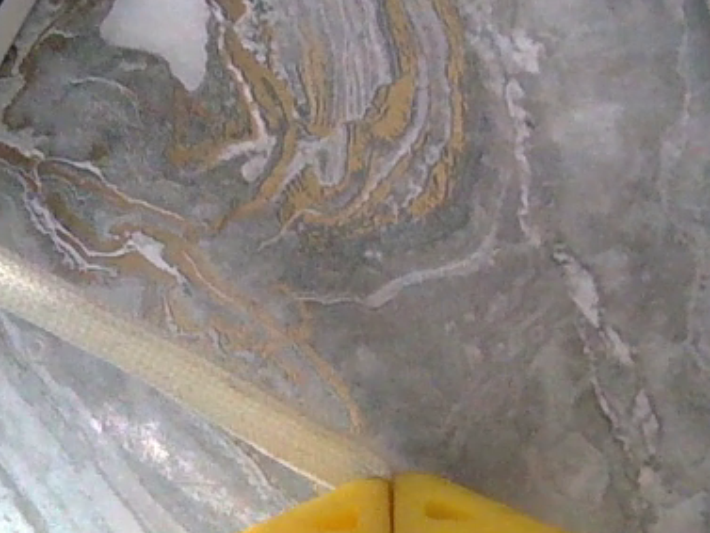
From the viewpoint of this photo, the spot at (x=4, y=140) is 13cm away.
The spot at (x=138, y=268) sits 12cm from the camera.
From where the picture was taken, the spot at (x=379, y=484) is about 9cm away.
